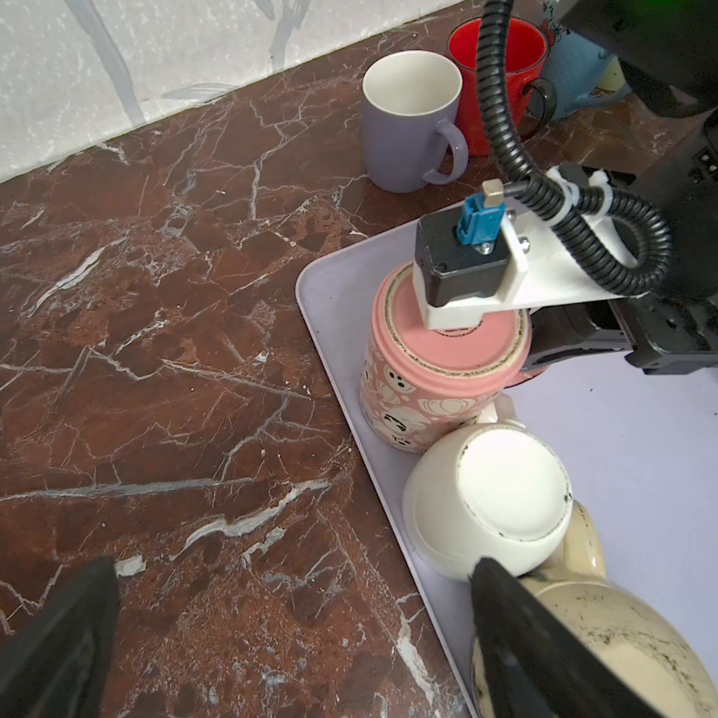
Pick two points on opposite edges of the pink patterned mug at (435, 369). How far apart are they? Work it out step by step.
Actual size: about 7.0 cm
Edges: (368, 340), (495, 395)
Apparent size = sqrt((495 - 368)^2 + (395 - 340)^2) = 138 px
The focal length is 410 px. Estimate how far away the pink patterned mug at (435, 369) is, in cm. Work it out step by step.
Depth = focal length * actual size / apparent size = 410 * 7.0 / 138 = 20.8 cm
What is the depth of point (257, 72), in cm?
56.9
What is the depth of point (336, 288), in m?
0.38
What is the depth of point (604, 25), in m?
0.13
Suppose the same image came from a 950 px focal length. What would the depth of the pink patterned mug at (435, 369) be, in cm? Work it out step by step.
Depth = focal length * actual size / apparent size = 950 * 7.0 / 138 = 48.2 cm
